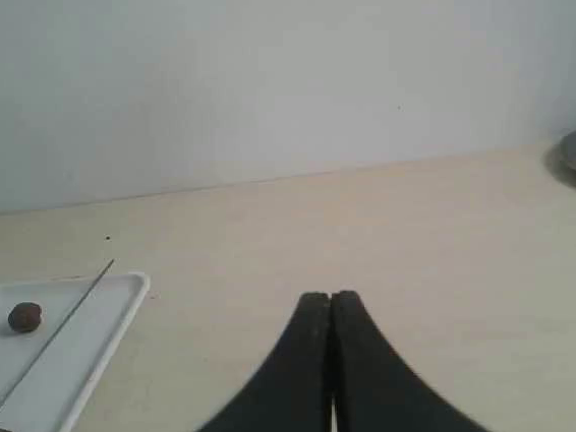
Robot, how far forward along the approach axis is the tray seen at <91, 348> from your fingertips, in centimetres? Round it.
25 centimetres
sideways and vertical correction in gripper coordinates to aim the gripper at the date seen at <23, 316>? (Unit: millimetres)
Left 263 millimetres, then down 189 millimetres
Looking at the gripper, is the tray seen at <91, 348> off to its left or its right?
Left
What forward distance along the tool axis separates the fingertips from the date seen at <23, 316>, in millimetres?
284 millimetres
